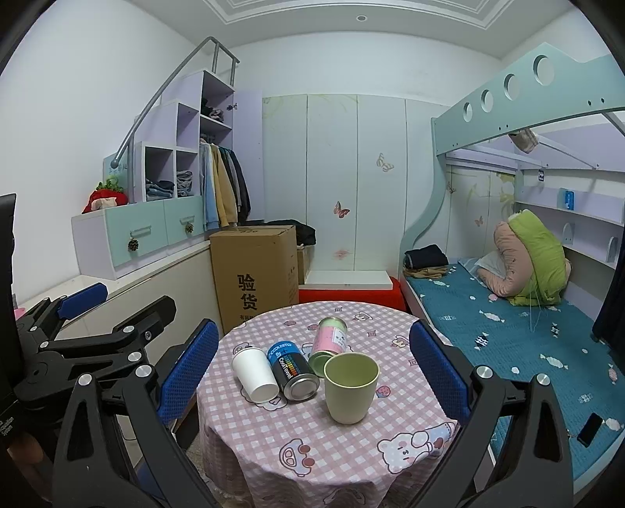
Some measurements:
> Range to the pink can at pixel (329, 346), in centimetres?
The depth is 42.5 cm.
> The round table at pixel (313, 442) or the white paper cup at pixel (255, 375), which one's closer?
That's the round table.
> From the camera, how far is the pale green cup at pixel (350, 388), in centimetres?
Somewhere near 27.3 cm.
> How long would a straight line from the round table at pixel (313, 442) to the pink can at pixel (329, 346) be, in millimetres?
Looks like 184 mm.
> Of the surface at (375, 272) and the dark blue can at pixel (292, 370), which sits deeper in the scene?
The surface at (375, 272), I'd say.
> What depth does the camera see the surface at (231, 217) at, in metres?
Maybe 1.495 m.
